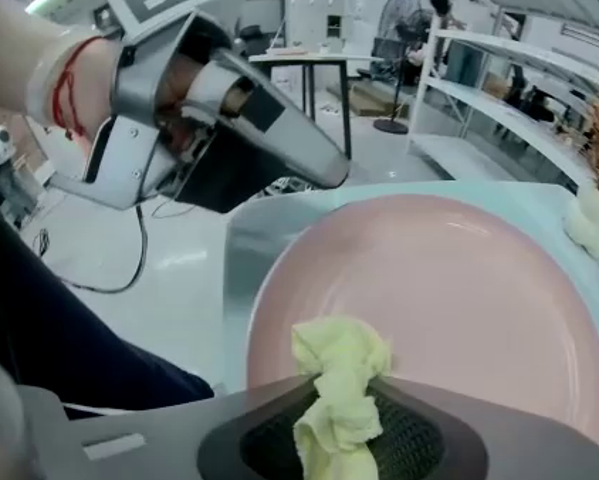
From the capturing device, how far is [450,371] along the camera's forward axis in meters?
0.10

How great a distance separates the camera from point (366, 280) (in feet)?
0.47

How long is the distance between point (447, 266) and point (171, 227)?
1.41 meters

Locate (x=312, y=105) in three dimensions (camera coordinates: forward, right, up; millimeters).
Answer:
(1110, 49, 742)

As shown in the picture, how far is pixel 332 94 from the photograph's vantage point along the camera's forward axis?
3.20 m

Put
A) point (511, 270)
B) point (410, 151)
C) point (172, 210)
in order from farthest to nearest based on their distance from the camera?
point (410, 151), point (172, 210), point (511, 270)

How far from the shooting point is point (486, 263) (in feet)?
0.44

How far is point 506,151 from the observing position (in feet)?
3.98

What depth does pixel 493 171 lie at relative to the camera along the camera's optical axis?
116.6cm

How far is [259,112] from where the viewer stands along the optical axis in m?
0.10

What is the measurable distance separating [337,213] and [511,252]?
0.514 ft

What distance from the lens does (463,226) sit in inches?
5.95

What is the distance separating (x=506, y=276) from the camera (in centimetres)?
12.4

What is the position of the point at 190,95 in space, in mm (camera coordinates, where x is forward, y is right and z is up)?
(101, -59, 75)

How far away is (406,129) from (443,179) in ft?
3.05

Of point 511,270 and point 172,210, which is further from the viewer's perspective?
point 172,210

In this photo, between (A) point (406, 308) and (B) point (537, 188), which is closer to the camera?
(A) point (406, 308)

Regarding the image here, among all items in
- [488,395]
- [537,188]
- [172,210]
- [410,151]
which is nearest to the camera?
[488,395]

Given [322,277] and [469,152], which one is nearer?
[322,277]

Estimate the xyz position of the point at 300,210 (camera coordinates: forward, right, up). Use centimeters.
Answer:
(20.4, 0.0, 2.7)

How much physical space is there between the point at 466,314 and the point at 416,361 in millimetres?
55

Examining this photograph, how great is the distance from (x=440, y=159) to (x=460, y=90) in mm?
495

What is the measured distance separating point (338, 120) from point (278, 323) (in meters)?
2.65
